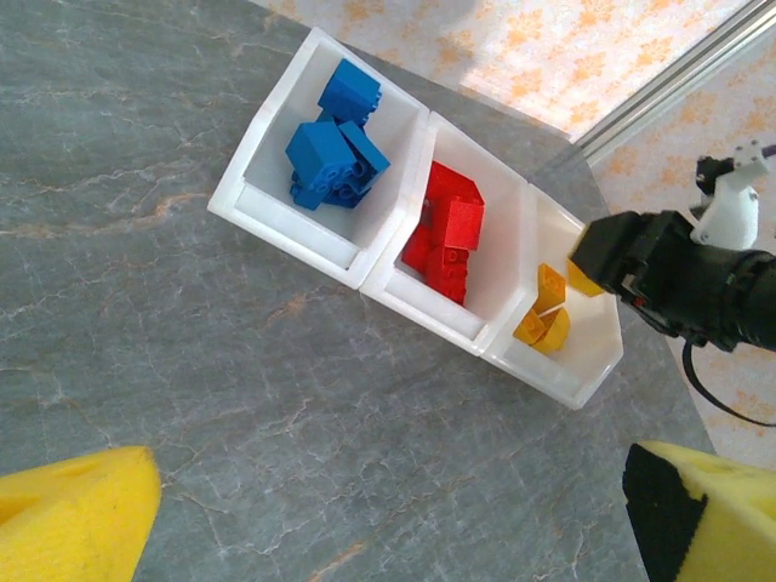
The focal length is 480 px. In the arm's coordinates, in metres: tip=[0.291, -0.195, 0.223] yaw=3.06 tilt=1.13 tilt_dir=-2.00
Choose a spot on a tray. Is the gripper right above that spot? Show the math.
Tray: pixel (302, 230)
Going straight down, the gripper lands at: (154, 547)
Offset right in the picture ≈ 0.043 m
Offset up in the picture ≈ 0.196 m
Picture right, in the arm's axes = (cos(yaw), sin(yaw)) = (cos(3.06), sin(3.06)) = (-0.997, 0.082)
Picture up, in the arm's axes = (-sin(yaw), cos(yaw)) = (-0.082, -0.997)
Move = offset right × picture right + offset up × picture up = 0.043 × (-0.997, 0.082) + 0.196 × (-0.082, -0.997) = (-0.059, -0.192) m
New position = tip + move = (0.291, -0.195) + (-0.059, -0.192) = (0.232, -0.387) m
Length of the move = √((-0.059)² + (-0.192)²) = 0.201 m
Lined up (within 0.02 m)? 0.201 ≥ 0.02, so no
